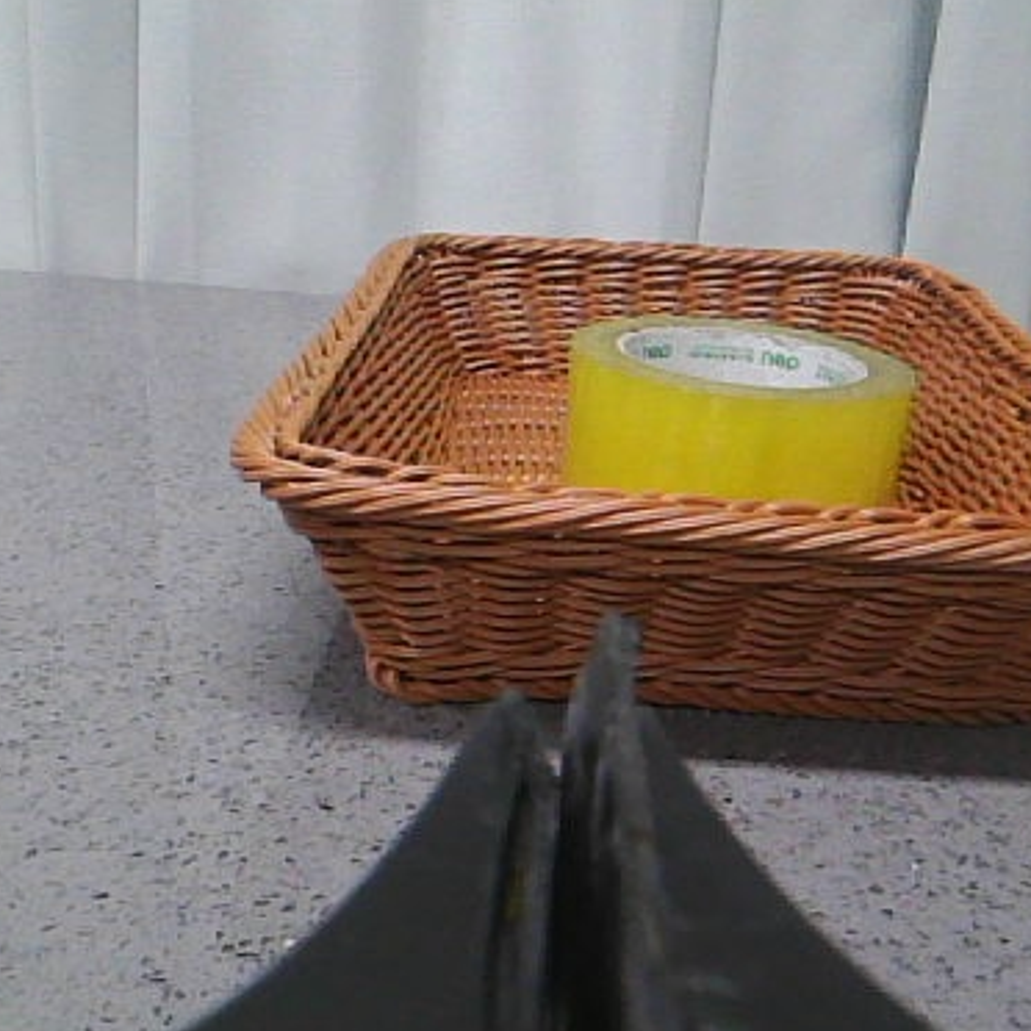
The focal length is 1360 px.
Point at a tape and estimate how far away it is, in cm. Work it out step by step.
Pixel: (733, 408)
Edges: (570, 395), (907, 423)
Size in pixels = √((907 − 570)² + (423 − 395)²) = 338 px
Real size ≈ 10.4 cm
Depth = focal length × real size ÷ size in pixels = 1360 × 10.4 ÷ 338 = 41.8 cm
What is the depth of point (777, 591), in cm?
30.2
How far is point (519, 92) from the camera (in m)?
0.746
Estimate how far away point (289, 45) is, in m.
0.736
